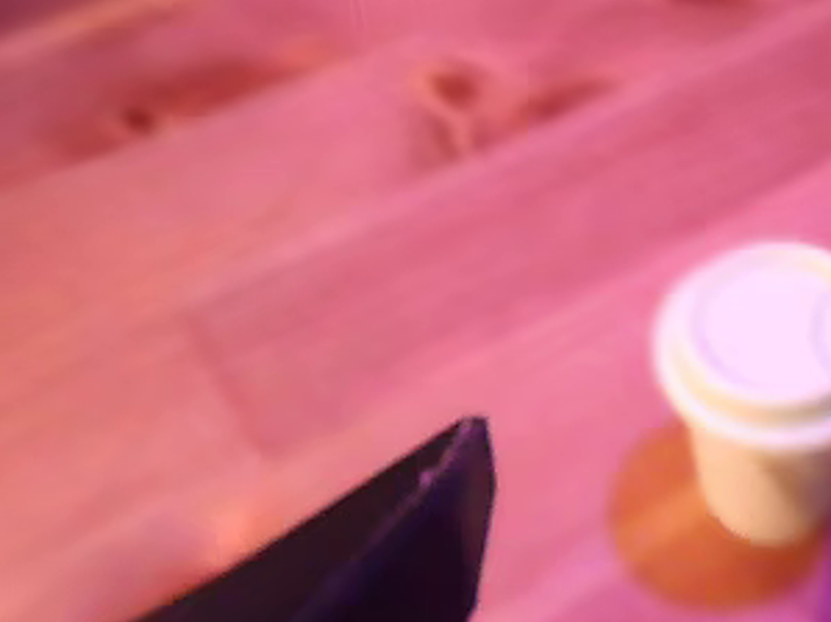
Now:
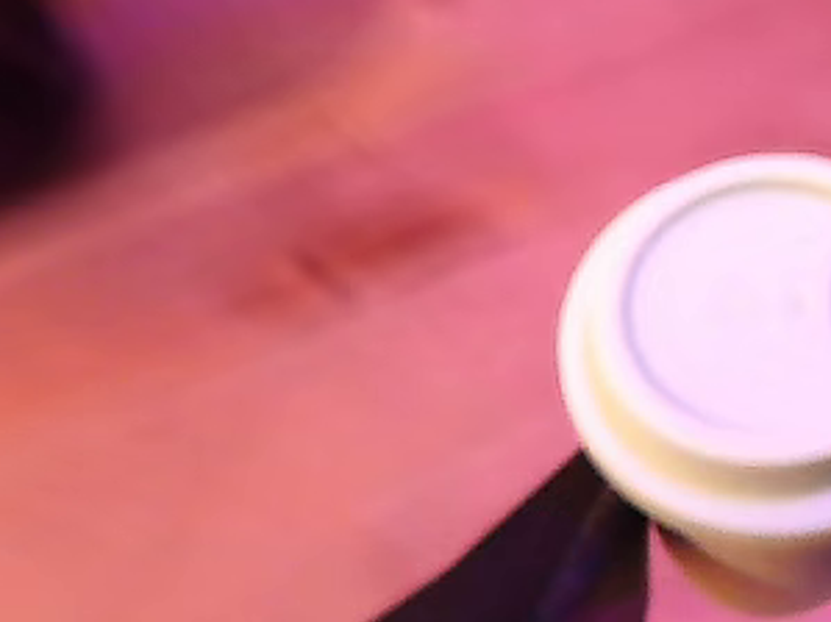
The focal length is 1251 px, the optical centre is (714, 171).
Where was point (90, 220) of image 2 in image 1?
out of view
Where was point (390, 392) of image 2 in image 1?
[201, 207]
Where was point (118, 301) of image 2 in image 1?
out of view
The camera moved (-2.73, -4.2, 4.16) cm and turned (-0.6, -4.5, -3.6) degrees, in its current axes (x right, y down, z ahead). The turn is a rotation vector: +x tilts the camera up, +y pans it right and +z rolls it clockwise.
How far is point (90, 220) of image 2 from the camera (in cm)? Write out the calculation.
Same point in image 1: out of view, so can't triangulate
Depth by eye ≈ 26.3 cm
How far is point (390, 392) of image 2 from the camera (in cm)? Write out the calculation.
Same point in image 1: (201, 207)
Lens distortion: small
Corrected for the turn = (201, 207) rotated by (0.6, 4.5, 3.6) degrees = (312, 165)
Parallax in y = 165 - 392 = -227 px
Pixels from centre = 165 - 171 = -6 px
Depth = (focal length * move down - pixels from centre * move ahead) / parallax = (1251 * (-4.2) - (-6) * 4.16) / (-227) = (-5254.2 - (-24.96)) / (-227) = -5229.24 / (-227) = 23.0 cm
